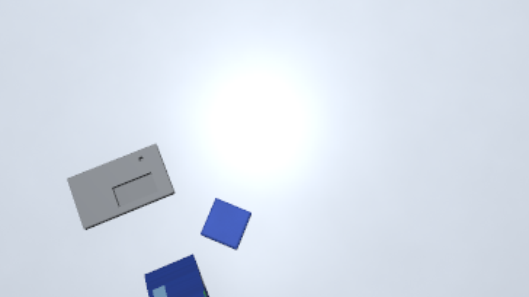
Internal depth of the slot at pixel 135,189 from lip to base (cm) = 0.7
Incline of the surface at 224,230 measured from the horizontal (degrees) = 0
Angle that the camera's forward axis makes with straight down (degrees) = 11
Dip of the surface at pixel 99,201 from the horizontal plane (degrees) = 0
